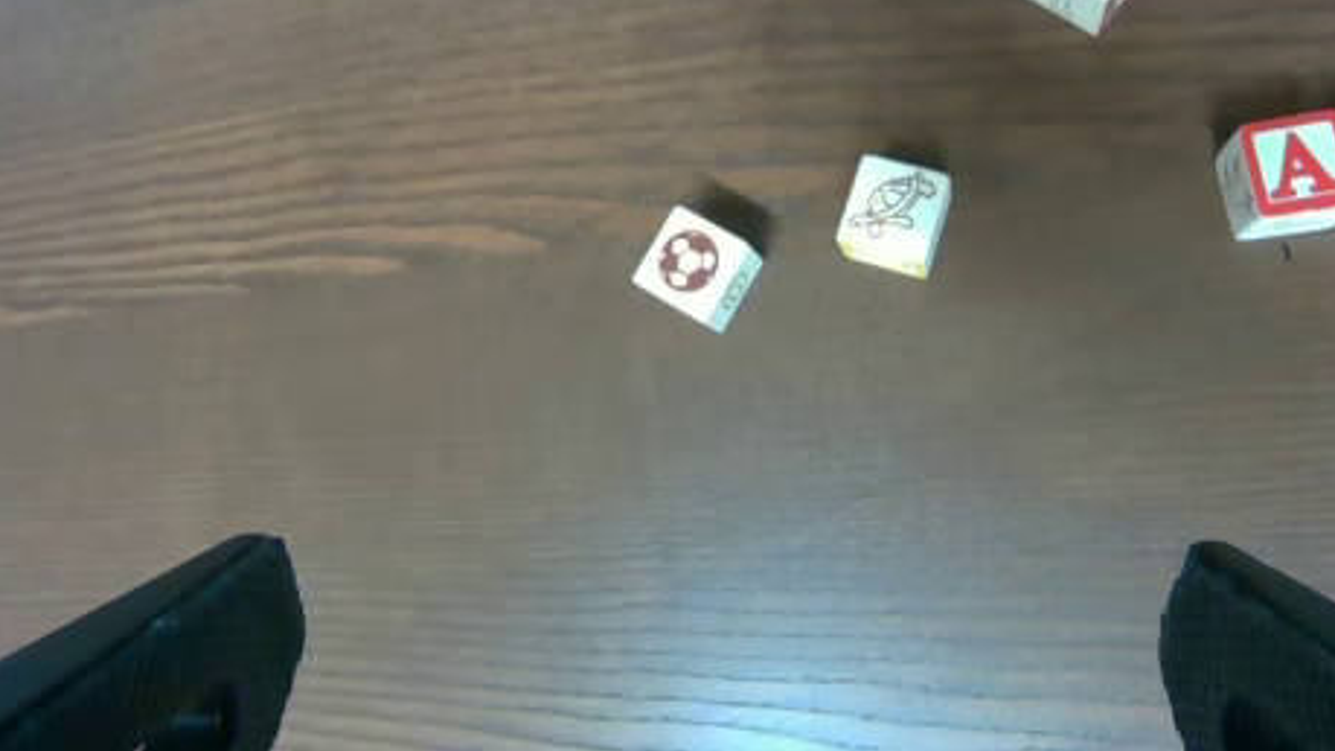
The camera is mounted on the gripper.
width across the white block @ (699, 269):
3.6 cm
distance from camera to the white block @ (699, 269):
31.5 cm
